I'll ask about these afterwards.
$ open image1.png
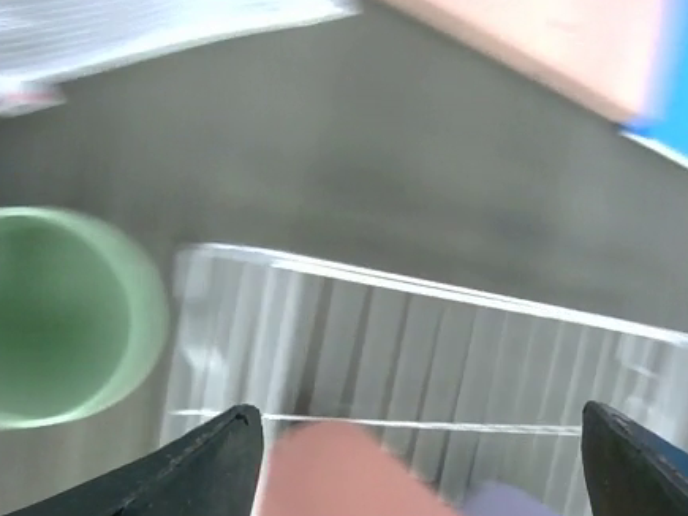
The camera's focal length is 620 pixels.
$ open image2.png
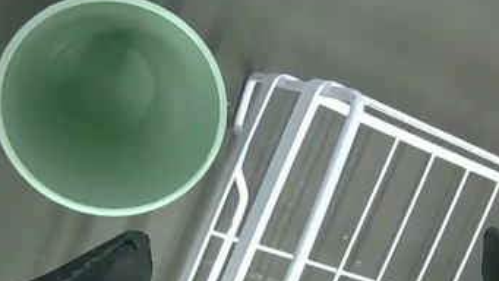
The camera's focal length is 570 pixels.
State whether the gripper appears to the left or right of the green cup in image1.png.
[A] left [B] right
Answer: [B] right
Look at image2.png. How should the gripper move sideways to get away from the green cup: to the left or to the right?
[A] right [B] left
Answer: [A] right
